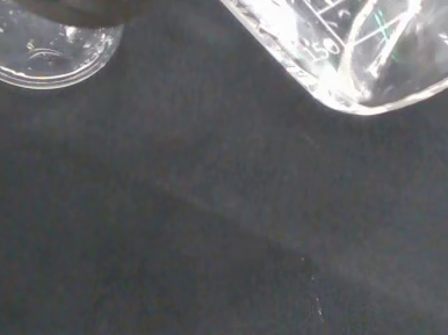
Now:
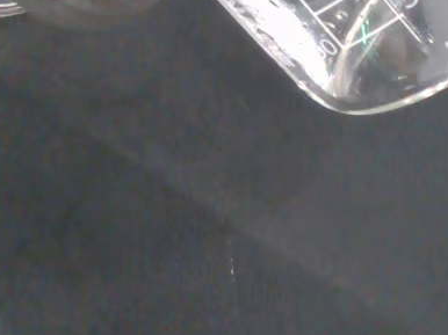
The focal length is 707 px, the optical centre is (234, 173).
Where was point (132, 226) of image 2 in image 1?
[207, 273]
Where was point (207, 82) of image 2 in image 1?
[268, 122]
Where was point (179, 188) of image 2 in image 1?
[252, 230]
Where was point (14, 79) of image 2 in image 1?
[77, 143]
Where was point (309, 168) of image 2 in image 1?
[390, 196]
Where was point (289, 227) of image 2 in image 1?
[377, 260]
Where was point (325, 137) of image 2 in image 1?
[403, 162]
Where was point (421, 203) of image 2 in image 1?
out of view
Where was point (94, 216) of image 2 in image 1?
[167, 266]
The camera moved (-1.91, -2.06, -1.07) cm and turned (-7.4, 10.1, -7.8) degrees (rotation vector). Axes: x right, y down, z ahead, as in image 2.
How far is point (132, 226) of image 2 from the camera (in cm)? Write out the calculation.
In image 1: (207, 273)
Lens distortion: small
Without the rotation = (207, 273) rotated by (7.4, -10.1, 7.8) degrees = (74, 169)
Shift in x = 74 − 132 = -58 px
Pixels from centre = 74 − 234 = -160 px
Depth = (focal length × move right − pixels from centre × move ahead) ÷ shift = (707 × (-1.91) − (-160) × (-1.07)) ÷ (-58) = (-1350.37 − 171.2) ÷ (-58) = -1521.57 ÷ (-58) = 26.2 cm
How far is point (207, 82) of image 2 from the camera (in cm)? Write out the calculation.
In image 1: (268, 122)
Lens distortion: small
Without the rotation = (268, 122) rotated by (7.4, -10.1, 7.8) degrees = (156, 25)
Shift in y = 25 − 82 = -57 px
Pixels from centre = 25 − 173 = -148 px
Depth = (focal length × move down − pixels from centre × move ahead) ÷ shift = (707 × (-2.06) − (-148) × (-1.07)) ÷ (-57) = (-1456.42 − 158.36) ÷ (-57) = -1614.78 ÷ (-57) = 28.3 cm
